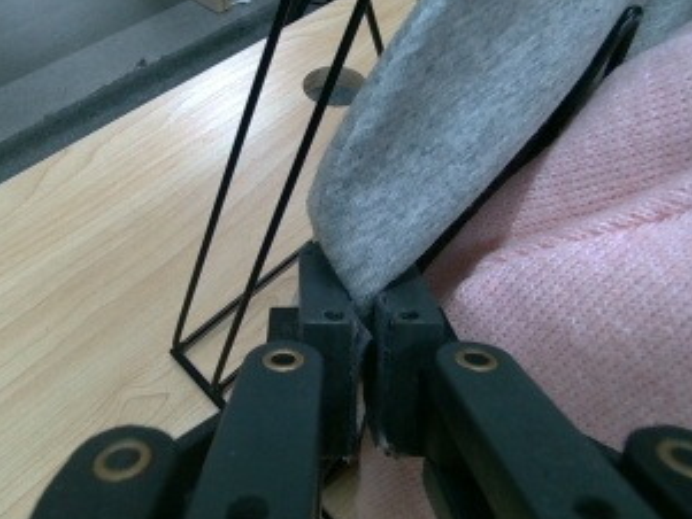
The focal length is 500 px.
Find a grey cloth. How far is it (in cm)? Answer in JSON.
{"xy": [493, 49], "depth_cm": 8.7}
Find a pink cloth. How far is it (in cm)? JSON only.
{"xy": [612, 269], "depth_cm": 9.0}
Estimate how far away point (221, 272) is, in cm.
27.8
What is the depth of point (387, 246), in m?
0.094
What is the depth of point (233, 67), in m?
0.388
